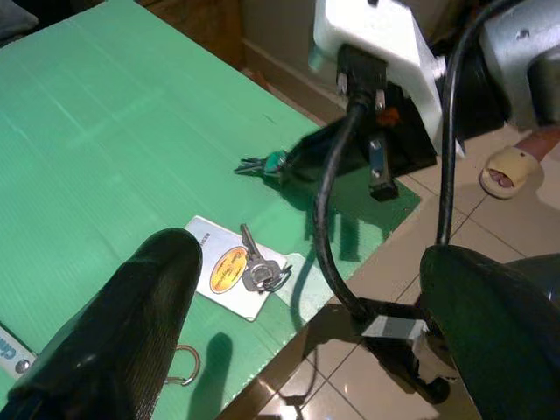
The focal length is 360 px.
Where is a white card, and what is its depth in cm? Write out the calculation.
Pixel: (230, 267)
Edges: (206, 297), (241, 236)
Size in the image = sqrt((241 - 206)^2 + (297 - 236)^2) = 70 px
Physical size ≈ 4.9 cm
Depth = focal length * physical size / size in the image = 360 * 4.9 / 70 = 25.2 cm
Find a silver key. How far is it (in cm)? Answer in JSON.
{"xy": [253, 262], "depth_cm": 25.1}
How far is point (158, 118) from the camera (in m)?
0.333
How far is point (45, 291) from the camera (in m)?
0.246
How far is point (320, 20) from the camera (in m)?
0.142
